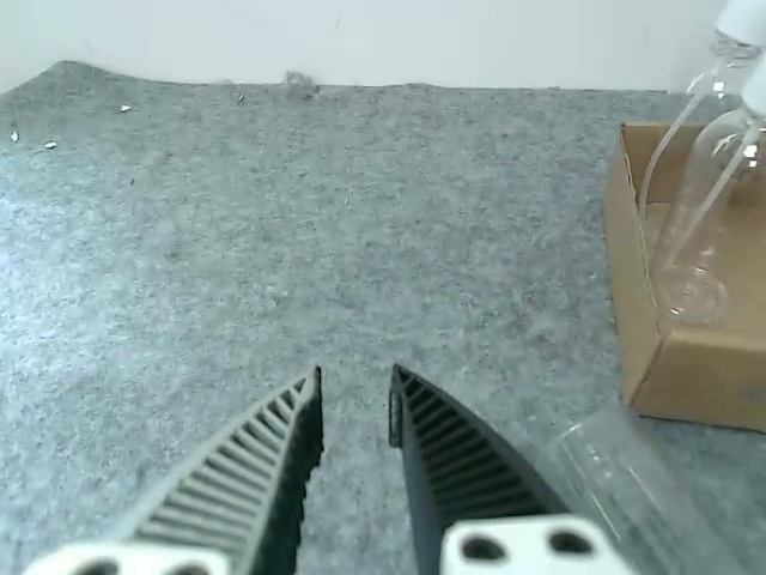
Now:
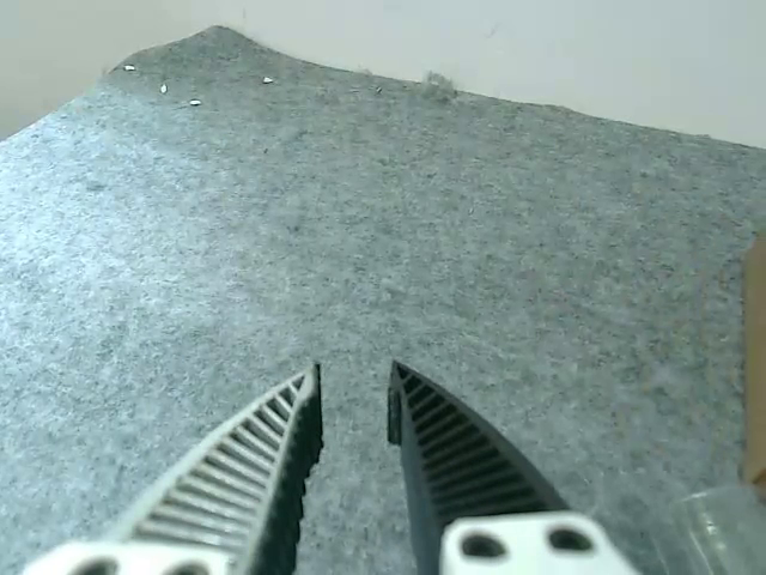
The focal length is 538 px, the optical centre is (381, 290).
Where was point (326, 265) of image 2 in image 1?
[208, 285]
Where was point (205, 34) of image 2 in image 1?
[51, 71]
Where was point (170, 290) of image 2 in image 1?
[47, 346]
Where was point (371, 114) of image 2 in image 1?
[237, 123]
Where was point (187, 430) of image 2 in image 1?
[84, 488]
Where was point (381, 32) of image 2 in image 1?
[231, 40]
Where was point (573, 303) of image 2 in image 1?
[453, 272]
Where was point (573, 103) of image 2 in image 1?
[431, 78]
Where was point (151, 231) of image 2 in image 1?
[20, 289]
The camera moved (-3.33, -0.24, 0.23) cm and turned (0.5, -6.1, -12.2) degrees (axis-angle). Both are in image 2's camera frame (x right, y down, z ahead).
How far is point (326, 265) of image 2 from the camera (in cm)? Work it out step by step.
Match in image 1: (208, 285)
Lens distortion: small
Without the rotation = (208, 285) rotated by (-0.5, 6.1, 12.2) degrees = (273, 260)
Shift in x = 273 - 326 = -53 px
Pixels from centre = 273 - 381 = -108 px
Depth = (focal length * move right - pixels from centre * move ahead) / shift = (538 * (-3.33) - (-108) * 0.23) / (-53) = (-1791.54 - (-24.84)) / (-53) = -1766.7 / (-53) = 33.3 cm
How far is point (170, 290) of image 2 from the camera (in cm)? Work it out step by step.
Match in image 1: (47, 346)
Lens distortion: small
Without the rotation = (47, 346) rotated by (-0.5, 6.1, 12.2) degrees = (117, 285)
Shift in x = 117 - 170 = -53 px
Pixels from centre = 117 - 381 = -264 px
Depth = (focal length * move right - pixels from centre * move ahead) / shift = (538 * (-3.33) - (-264) * 0.23) / (-53) = (-1791.54 - (-60.72)) / (-53) = -1730.82 / (-53) = 32.7 cm
